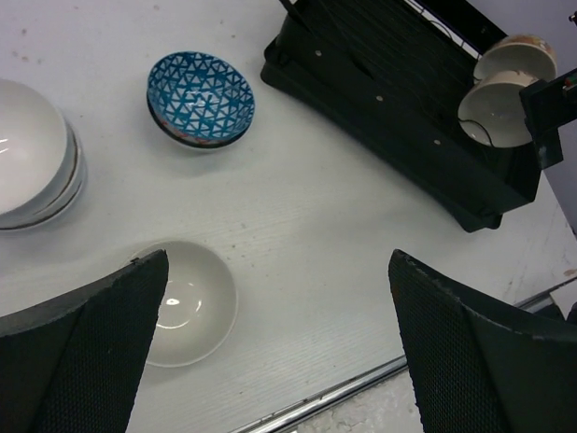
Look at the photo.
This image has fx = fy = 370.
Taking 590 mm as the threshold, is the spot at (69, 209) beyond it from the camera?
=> No
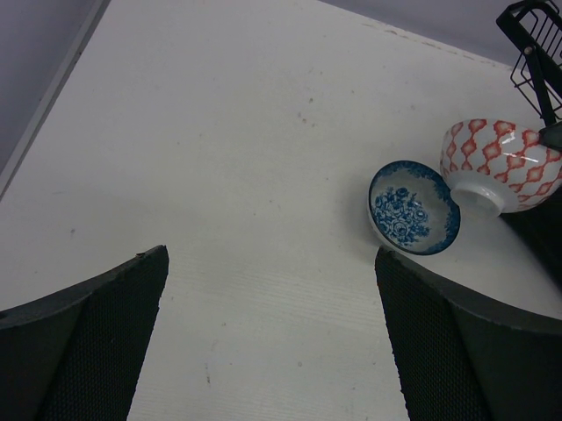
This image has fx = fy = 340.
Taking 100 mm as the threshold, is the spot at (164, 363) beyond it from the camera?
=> Yes
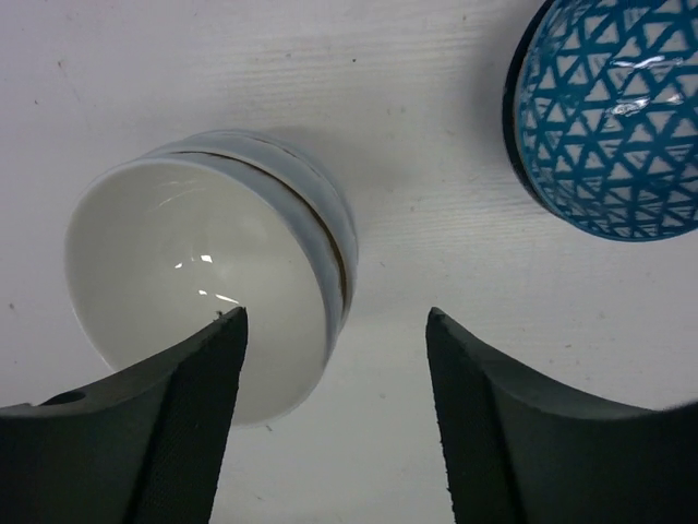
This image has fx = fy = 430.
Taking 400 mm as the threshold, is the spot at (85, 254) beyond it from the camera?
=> No
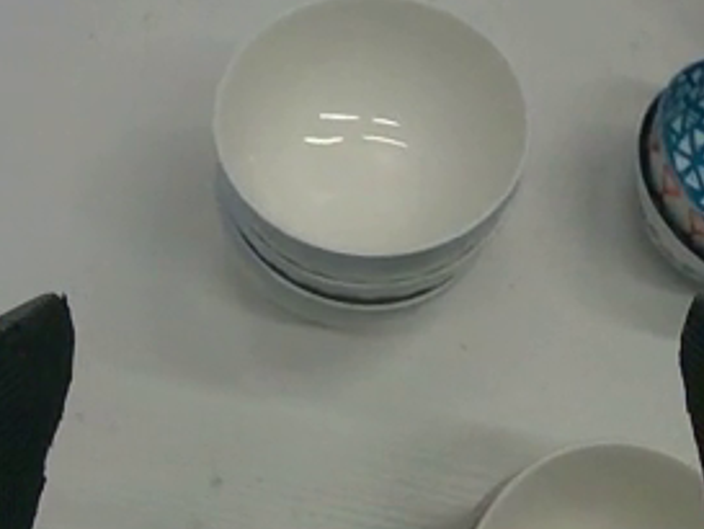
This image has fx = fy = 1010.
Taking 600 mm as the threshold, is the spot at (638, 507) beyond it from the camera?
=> No
